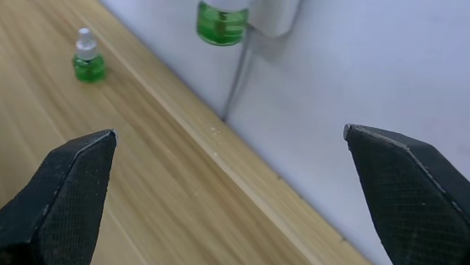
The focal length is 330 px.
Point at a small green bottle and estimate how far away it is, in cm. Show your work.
Position in the image: (89, 66)
Edges: (80, 28), (93, 81)
Size in the image = sqrt((93 - 80)^2 + (81 - 28)^2) = 55 px
Real size ≈ 7.8 cm
Distance = focal length * real size / size in the image = 330 * 7.8 / 55 = 46.8 cm
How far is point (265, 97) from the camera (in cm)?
41.1
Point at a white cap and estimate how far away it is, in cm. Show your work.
Position in the image: (87, 48)
Edges: (87, 28), (87, 60)
Size in the image = 60 - 28 = 32 px
Real size ≈ 4.4 cm
Distance = focal length * real size / size in the image = 330 * 4.4 / 32 = 45.4 cm
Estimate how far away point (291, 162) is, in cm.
42.0
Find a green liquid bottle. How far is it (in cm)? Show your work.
Position in the image: (219, 27)
Edges: (197, 21), (245, 29)
Size in the image = sqrt((245 - 197)^2 + (29 - 21)^2) = 49 px
Real size ≈ 4.4 cm
Distance = focal length * real size / size in the image = 330 * 4.4 / 49 = 29.6 cm
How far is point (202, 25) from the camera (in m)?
0.300
